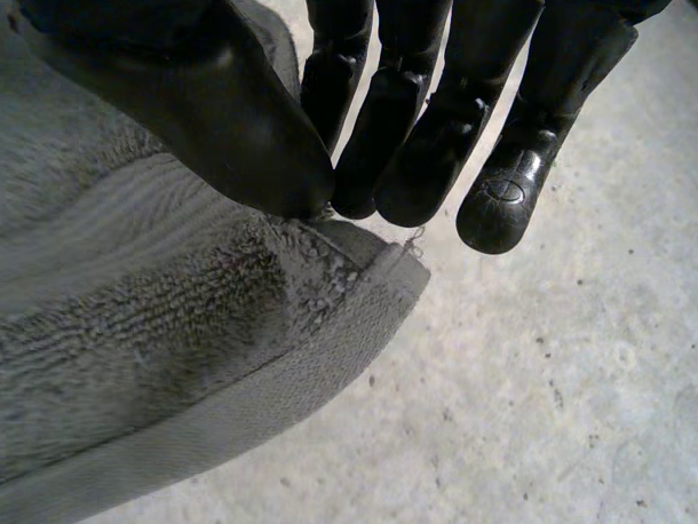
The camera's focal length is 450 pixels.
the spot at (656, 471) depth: 59.8 cm
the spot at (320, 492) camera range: 50.3 cm
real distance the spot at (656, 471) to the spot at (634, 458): 3.5 cm
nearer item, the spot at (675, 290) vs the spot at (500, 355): the spot at (500, 355)
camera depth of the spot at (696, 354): 67.0 cm
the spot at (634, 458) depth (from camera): 59.7 cm
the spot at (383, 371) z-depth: 55.9 cm
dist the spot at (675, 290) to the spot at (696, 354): 9.9 cm
